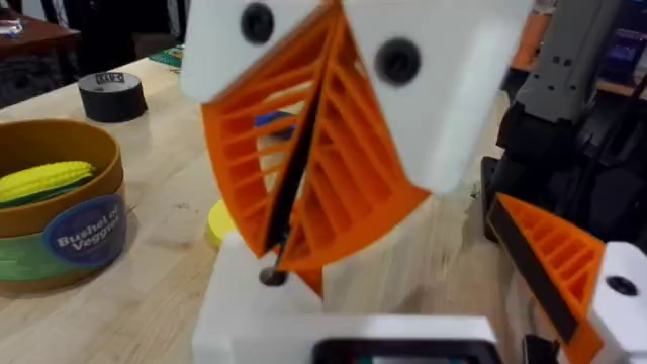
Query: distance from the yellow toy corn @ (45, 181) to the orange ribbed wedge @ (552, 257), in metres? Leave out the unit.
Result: 0.379
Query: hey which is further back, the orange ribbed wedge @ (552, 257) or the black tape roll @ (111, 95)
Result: black tape roll
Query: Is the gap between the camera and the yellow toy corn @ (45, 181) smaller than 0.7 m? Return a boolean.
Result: true
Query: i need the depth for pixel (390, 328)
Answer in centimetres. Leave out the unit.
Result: 8.4
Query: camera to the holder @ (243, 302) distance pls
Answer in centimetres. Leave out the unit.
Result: 12.1
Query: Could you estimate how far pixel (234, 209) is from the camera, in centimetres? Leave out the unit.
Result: 14.8
